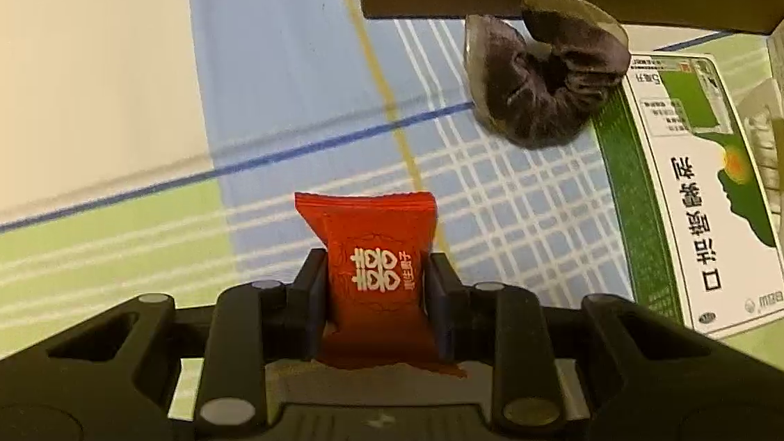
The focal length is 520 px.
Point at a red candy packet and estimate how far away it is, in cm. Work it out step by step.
Pixel: (377, 241)
Endpoints: (364, 196), (389, 363)
Apparent size = √((389 - 364)² + (363 - 196)²) = 169 px
Actual size ≈ 4.6 cm
Depth = focal length · actual size / apparent size = 520 · 4.6 / 169 = 14.2 cm
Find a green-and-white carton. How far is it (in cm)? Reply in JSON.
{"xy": [705, 263], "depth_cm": 14.8}
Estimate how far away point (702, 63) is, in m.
0.189
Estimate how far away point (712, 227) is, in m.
0.154
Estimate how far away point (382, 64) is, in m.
0.203
